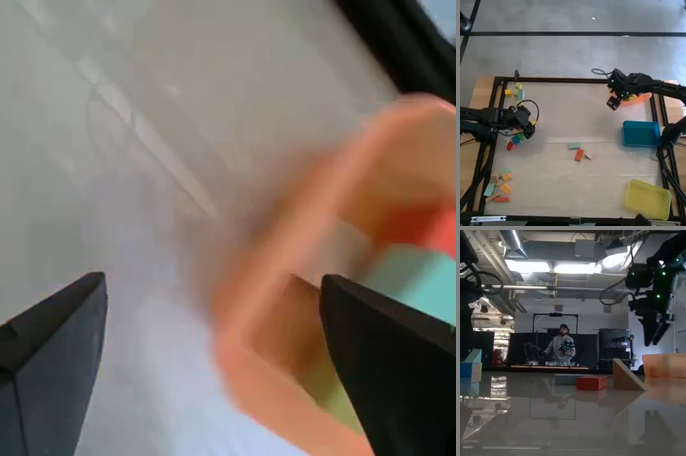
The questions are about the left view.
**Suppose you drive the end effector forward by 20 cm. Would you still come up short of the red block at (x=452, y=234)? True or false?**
false

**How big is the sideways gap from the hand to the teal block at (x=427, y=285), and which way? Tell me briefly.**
10.2 cm to the right, more or less.

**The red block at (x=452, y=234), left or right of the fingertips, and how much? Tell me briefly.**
Best guess: 11.8 cm to the right.

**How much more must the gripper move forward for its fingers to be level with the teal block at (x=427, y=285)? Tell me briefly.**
About 6.4 cm.

